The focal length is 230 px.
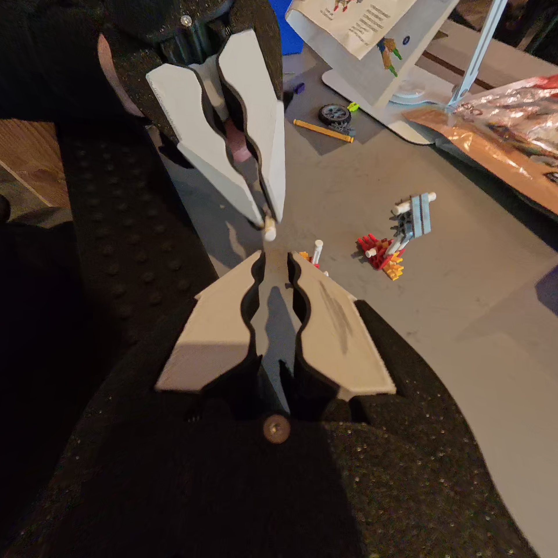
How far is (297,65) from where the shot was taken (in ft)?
1.345

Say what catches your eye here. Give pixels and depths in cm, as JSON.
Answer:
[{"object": "black wheel", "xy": [333, 114], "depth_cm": 33.1}, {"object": "dark dotted seat", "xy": [126, 229], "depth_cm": 21.3}, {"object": "crinkly bag", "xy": [498, 132], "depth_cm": 30.6}, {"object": "upright white peg", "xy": [315, 253], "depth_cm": 18.2}, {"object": "yellow rod", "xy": [322, 130], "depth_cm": 31.3}]

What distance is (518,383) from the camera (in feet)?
0.570

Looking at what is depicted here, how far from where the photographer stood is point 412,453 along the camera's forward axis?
0.048 meters

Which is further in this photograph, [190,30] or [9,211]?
[9,211]

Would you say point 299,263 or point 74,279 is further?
point 74,279

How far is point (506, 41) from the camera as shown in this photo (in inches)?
53.53

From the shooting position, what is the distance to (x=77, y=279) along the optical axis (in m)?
0.211

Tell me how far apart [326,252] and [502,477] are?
196 mm

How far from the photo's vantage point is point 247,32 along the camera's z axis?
128 mm

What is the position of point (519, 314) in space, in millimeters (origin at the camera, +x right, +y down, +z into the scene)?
(204, 30, 199)

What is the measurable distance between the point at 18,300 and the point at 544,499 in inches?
14.68

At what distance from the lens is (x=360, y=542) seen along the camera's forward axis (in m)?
0.038

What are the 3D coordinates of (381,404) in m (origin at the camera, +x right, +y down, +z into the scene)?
(0.026, 0.032, 0.060)

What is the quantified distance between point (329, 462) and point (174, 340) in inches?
2.21

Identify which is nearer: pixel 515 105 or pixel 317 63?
pixel 515 105

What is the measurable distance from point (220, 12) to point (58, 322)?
0.238m

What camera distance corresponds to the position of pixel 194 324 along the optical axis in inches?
3.27
